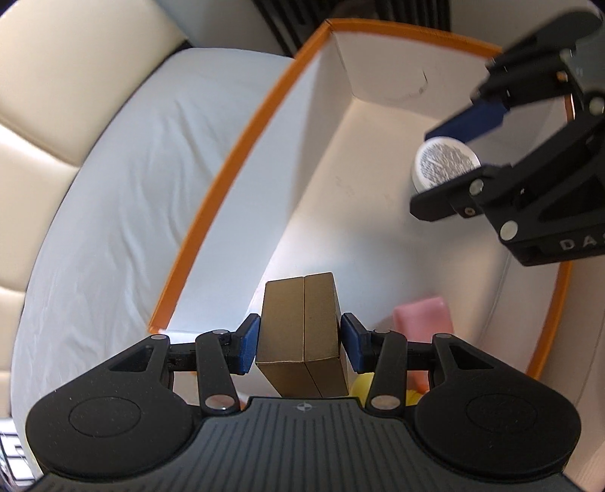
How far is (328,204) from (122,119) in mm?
615

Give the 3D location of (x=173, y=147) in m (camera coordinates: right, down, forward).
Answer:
(-0.210, -0.168, 0.398)

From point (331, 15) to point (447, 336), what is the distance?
3.866 ft

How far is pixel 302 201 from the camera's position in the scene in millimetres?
282

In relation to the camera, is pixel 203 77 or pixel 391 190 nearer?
pixel 391 190

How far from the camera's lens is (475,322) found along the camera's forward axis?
0.636 feet

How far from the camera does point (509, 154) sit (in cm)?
21.4

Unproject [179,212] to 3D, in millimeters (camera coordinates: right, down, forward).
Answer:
(-167, -53, 348)

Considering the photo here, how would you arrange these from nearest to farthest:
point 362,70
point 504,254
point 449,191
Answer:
1. point 449,191
2. point 504,254
3. point 362,70

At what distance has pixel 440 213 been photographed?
114 millimetres

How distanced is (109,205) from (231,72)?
13.17 inches

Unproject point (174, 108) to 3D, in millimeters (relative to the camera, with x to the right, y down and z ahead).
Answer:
(-243, -270, 439)

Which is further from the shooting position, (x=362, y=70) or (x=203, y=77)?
(x=203, y=77)

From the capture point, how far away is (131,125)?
19.68 inches

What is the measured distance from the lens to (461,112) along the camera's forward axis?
4.58 inches

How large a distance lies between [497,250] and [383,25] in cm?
21.2

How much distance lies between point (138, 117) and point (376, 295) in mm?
606

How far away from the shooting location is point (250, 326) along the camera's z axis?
126mm

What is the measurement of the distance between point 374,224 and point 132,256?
1.126 feet

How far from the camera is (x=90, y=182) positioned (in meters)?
0.514

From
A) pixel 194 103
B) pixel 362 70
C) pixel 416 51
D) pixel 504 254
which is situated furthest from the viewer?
pixel 194 103

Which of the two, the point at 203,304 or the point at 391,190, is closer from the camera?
the point at 203,304

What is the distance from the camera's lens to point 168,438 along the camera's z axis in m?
0.042
